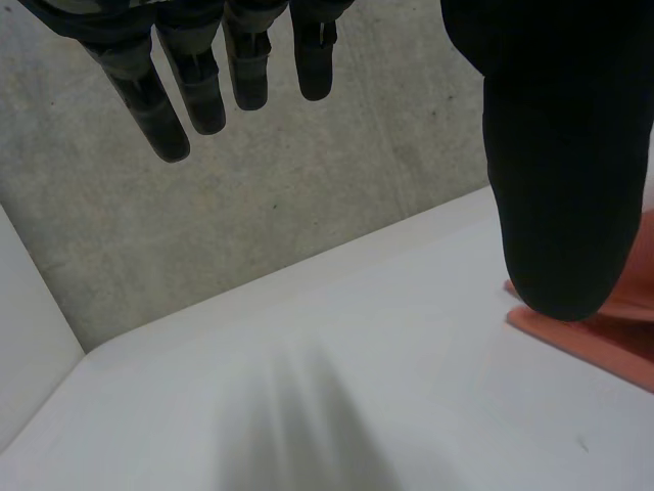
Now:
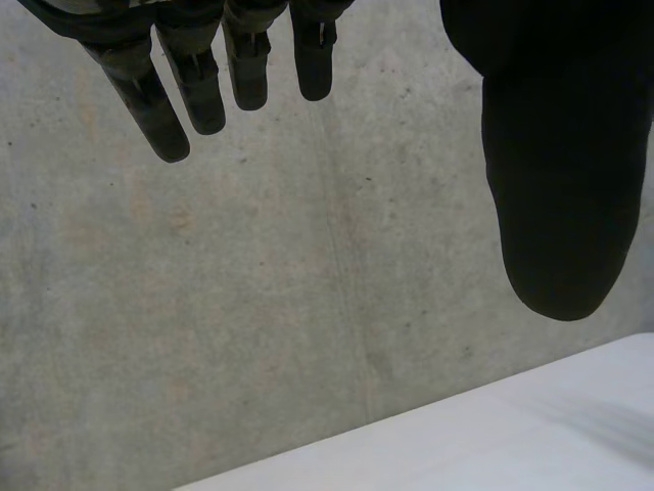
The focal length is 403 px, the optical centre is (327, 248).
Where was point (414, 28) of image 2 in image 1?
out of view
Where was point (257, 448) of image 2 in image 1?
[294, 250]
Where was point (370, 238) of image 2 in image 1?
[383, 16]
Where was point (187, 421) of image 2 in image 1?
[221, 229]
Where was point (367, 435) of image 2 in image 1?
[402, 225]
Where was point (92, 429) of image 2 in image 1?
[131, 242]
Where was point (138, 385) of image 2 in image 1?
[165, 196]
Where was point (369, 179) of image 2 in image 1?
out of view
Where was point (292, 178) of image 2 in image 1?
out of view
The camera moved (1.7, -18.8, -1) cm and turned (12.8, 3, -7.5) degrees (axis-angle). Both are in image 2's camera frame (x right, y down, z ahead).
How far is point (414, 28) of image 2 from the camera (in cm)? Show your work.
Match in image 1: out of view, so can't triangulate
Estimated depth: about 73.5 cm
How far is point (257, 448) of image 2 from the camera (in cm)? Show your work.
Match in image 1: (294, 250)
Lens distortion: small
Without the rotation = (294, 250) rotated by (-12.8, -3, 7.5) degrees = (265, 336)
Disparity in y = 336 - 448 = -112 px
Pixels from centre = 336 - 248 = 88 px
Depth = (focal length * move down - pixels from centre * move ahead) / disparity = (403 * (-18.8) - 88 * (-1)) / (-112) = (-7576.4 - (-88)) / (-112) = -7488.4 / (-112) = 66.9 cm
